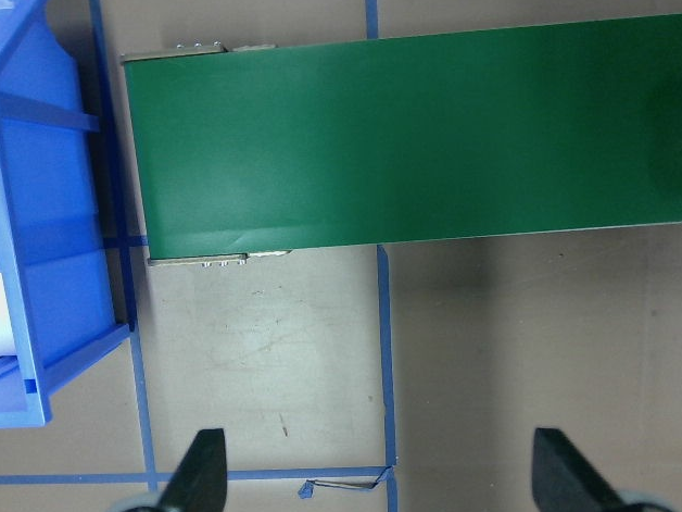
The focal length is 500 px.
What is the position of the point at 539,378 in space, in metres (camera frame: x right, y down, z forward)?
(0.185, 0.115, 0.469)

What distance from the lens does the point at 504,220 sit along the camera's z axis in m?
0.381

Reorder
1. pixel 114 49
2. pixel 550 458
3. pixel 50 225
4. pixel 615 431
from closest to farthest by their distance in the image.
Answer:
pixel 550 458 → pixel 50 225 → pixel 114 49 → pixel 615 431

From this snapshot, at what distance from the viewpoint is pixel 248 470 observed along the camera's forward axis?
49.7 cm

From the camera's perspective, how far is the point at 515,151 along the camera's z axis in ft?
1.232

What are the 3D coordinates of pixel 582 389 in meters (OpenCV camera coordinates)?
(0.226, 0.125, 0.468)

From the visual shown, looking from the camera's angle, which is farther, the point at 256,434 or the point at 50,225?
the point at 256,434

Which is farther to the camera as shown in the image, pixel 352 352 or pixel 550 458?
pixel 352 352

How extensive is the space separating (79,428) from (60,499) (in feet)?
0.271

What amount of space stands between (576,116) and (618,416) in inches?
11.29

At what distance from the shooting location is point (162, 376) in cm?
48.6

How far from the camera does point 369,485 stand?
492mm

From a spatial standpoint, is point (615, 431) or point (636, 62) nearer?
point (636, 62)

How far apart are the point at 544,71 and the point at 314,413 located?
0.356 meters

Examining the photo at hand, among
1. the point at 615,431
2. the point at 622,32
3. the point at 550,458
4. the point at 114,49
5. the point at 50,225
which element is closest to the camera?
the point at 550,458

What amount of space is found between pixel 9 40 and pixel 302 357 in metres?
0.334

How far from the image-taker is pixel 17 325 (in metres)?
0.339

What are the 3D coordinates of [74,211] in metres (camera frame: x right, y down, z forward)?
(-0.223, -0.037, 0.423)

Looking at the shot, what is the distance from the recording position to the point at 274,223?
0.389m

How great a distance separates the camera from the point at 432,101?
0.372 metres

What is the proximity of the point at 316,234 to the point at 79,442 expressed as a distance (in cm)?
33.4

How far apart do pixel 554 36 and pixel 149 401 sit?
0.472 meters

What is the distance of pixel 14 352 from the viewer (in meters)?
0.454
